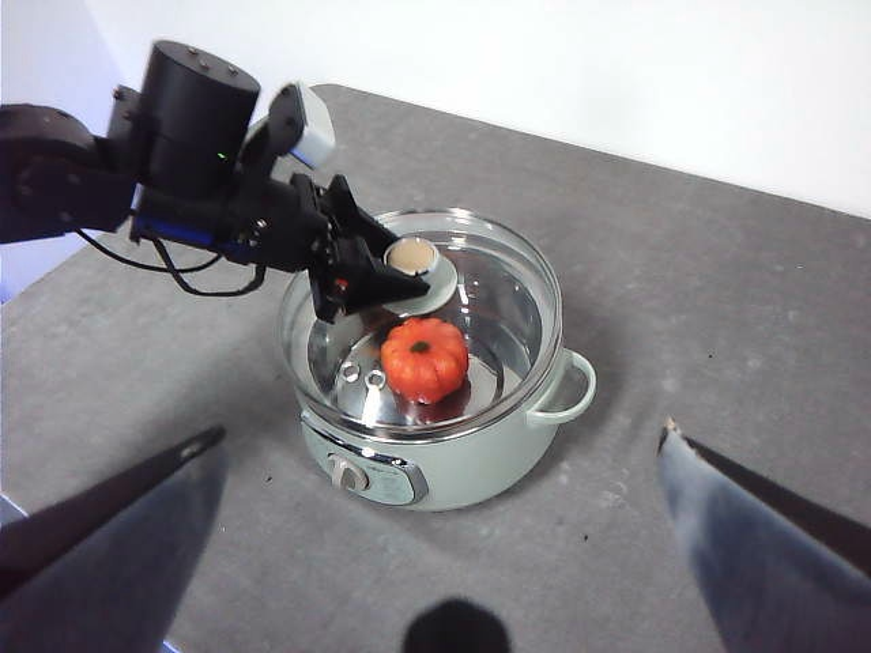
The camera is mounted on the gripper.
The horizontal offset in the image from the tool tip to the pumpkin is 1.9 cm left.
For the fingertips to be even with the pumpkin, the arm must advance 37.2 cm.
